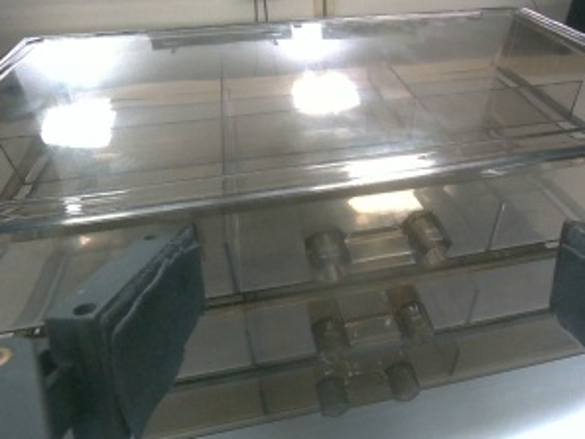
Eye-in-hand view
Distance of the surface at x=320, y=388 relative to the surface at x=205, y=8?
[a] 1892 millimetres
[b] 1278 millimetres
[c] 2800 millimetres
[b] 1278 millimetres
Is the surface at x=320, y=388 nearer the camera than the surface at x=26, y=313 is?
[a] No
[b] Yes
[a] No
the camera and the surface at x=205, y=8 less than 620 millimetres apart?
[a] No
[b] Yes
[a] No
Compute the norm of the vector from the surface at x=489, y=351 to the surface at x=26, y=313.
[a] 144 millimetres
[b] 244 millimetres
[a] 144 millimetres
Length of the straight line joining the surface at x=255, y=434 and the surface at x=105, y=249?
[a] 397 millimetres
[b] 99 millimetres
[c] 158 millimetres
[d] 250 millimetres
[b] 99 millimetres
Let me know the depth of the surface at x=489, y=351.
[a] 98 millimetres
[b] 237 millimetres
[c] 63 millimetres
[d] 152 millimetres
[d] 152 millimetres
